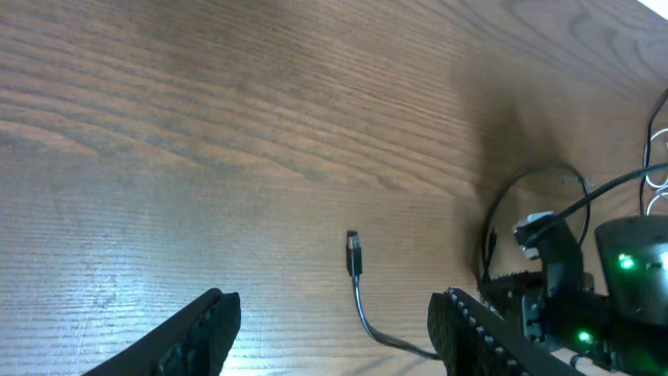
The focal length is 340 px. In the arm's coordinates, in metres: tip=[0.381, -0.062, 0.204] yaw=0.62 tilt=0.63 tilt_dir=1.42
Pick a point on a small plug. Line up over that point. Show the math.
Small plug: pixel (353, 250)
Spot straight below the gripper: (221, 223)
Offset right in the picture ~ 0.124 m
Offset up in the picture ~ -0.032 m
Picture right, in the arm's axes = (cos(yaw), sin(yaw)) = (cos(0.62), sin(0.62)) = (0.814, 0.581)
Picture up, in the arm's axes = (-sin(yaw), cos(yaw)) = (-0.581, 0.814)
Move = offset right * picture right + offset up * picture up = 0.124 * (0.814, 0.581) + (-0.032) * (-0.581, 0.814) = (0.120, 0.046) m
Target = tip + move = (0.381, -0.062) + (0.120, 0.046) = (0.501, -0.016) m
Length of the move = sqrt(0.120**2 + 0.046**2) = 0.129 m
Lined up before moving (within 0.02 m)? 0.129 >= 0.02, so no
